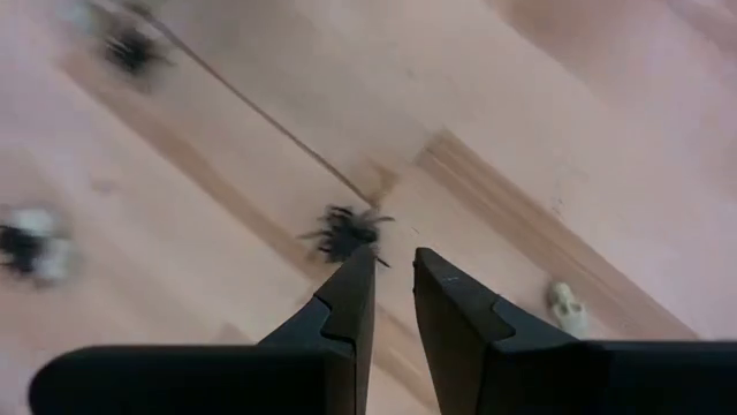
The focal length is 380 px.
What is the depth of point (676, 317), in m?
0.145
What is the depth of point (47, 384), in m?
0.036
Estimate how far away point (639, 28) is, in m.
0.132
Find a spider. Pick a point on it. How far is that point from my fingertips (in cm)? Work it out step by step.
Where the fingertips would meet: at (402, 268), depth ≈ 10.9 cm
Spider: at (344, 231), depth ≈ 16.1 cm
Forward = object depth - fingertip depth = 16.1 - 10.9 = 5.2 cm
Right of the fingertips ≈ -2.0 cm
Down from the fingertips ≈ -0.7 cm
Straight-line distance = √(forward² + right² + down²) = √(5.2² + (-2.0)² + (-0.7)²) = 5.6 cm
